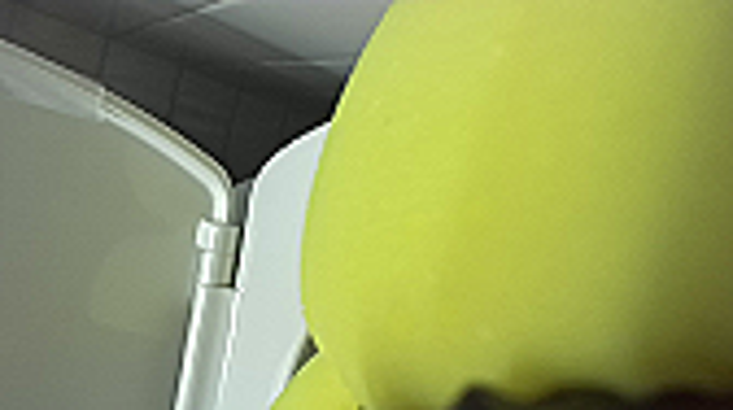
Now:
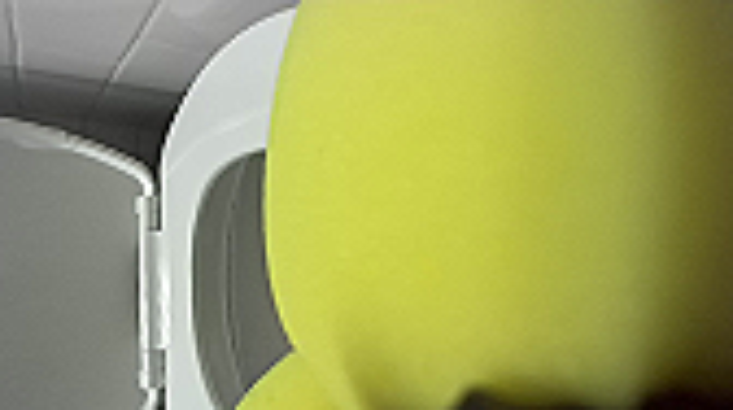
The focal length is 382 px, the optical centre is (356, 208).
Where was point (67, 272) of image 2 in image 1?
[76, 330]
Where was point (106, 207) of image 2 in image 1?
[156, 231]
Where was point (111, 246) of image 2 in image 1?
[151, 294]
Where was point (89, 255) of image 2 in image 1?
[115, 305]
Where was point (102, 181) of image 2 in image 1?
[157, 187]
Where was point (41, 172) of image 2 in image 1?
[62, 158]
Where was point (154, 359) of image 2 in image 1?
out of view
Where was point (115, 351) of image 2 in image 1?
out of view
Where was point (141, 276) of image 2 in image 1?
[190, 352]
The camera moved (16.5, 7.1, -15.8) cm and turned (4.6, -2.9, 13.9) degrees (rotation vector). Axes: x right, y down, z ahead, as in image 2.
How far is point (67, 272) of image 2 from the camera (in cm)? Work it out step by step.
Same point in image 1: (76, 330)
Lens distortion: small
Without the rotation = (76, 330) rotated by (-4.6, 2.9, -13.9) degrees = (136, 422)
Disparity in y = 422 - 272 = 150 px
Pixels from centre = 422 - 208 = 214 px
Depth = (focal length × move down - pixels from centre × move ahead) / disparity = (382 × 7.1 - 214 × (-15.8)) / 150 = (2712.2 - (-3381.2)) / 150 = 6093.4 / 150 = 40.6 cm
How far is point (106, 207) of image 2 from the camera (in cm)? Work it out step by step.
Same point in image 1: (156, 231)
Lens distortion: small
Without the rotation = (156, 231) rotated by (-4.6, 2.9, -13.9) degrees = (192, 305)
Disparity in y = 305 - 207 = 98 px
Pixels from centre = 305 - 208 = 97 px
Depth = (focal length × move down - pixels from centre × move ahead) / disparity = (382 × 7.1 - 97 × (-15.8)) / 98 = (2712.2 - (-1532.6)) / 98 = 4244.8 / 98 = 43.3 cm
